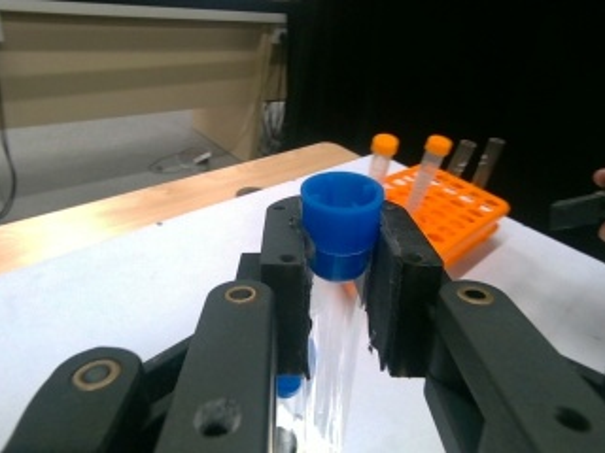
Prompt: How far off is pixel <261, 27> from whoever took this picture, in feet? Leave out the unit.
Response: 5.6

Prompt: Of pixel <169, 148> and pixel <116, 51>, which sits deeper in the scene?
Response: pixel <169, 148>

Prompt: If I'm looking through this camera, how far away is pixel <543, 114>, in feet? Leave out the unit.
Response: 3.3

Prompt: Work out whether pixel <259, 121> or pixel <174, 244> is the more distant one.
Response: pixel <259, 121>

